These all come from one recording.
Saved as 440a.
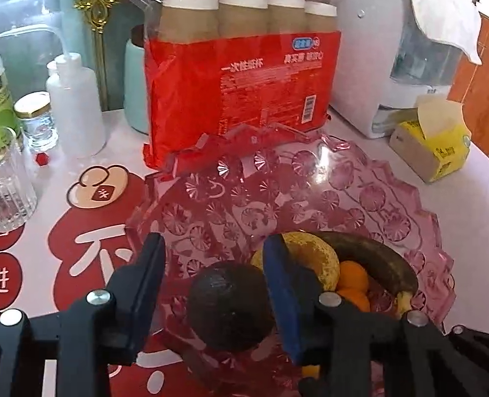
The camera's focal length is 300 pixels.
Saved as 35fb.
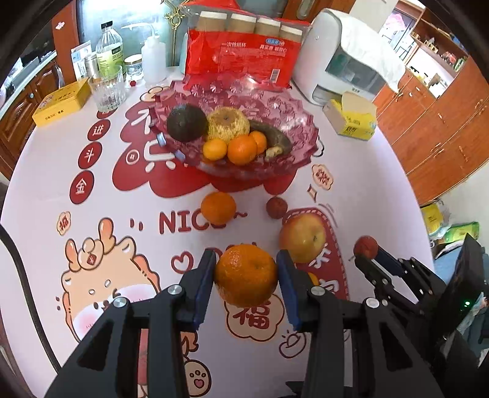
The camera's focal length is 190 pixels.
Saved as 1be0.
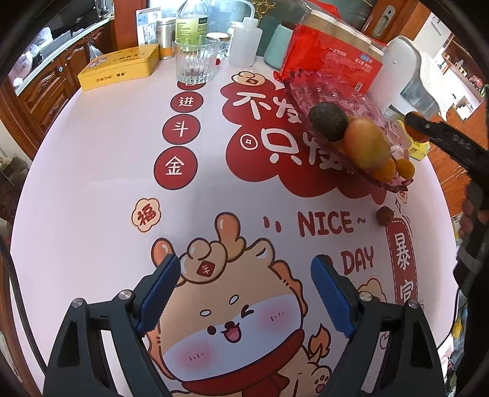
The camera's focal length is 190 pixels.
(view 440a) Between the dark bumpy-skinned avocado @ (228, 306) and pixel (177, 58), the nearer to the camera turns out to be the dark bumpy-skinned avocado @ (228, 306).
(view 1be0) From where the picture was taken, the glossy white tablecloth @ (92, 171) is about 0.189 m away.
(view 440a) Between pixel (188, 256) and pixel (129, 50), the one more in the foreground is pixel (188, 256).
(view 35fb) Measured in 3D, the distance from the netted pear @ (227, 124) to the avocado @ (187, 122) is 0.065 m.
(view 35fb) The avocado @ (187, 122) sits 0.215 m from the camera.
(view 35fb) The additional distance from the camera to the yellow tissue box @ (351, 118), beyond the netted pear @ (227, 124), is 0.125 m.
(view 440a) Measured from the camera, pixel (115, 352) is 0.068 m away.
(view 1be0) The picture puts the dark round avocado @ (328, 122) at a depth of 0.193 m.
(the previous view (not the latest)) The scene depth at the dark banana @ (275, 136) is 0.271 m.
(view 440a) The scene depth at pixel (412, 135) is 0.407 m.
